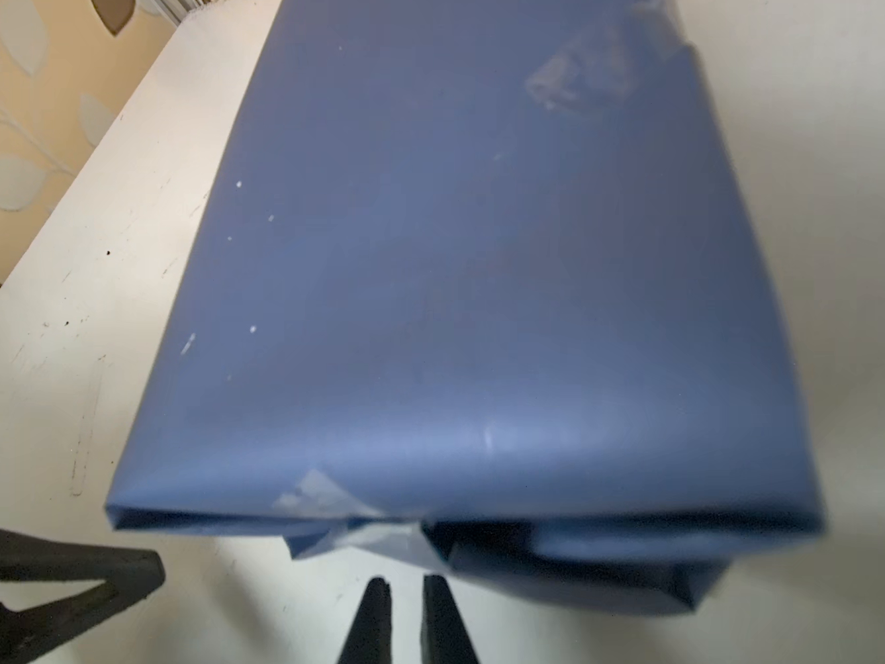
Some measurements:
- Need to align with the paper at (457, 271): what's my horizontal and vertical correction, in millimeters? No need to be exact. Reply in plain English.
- For the TCP to aim directly at the paper at (457, 271), the required in-plane correction is 10 millimeters to the right and 64 millimeters up.
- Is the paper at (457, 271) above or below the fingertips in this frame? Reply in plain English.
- In the frame, the paper at (457, 271) is above the fingertips.
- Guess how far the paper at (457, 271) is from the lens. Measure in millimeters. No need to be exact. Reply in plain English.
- The paper at (457, 271) lies at roughly 76 millimeters from the camera.
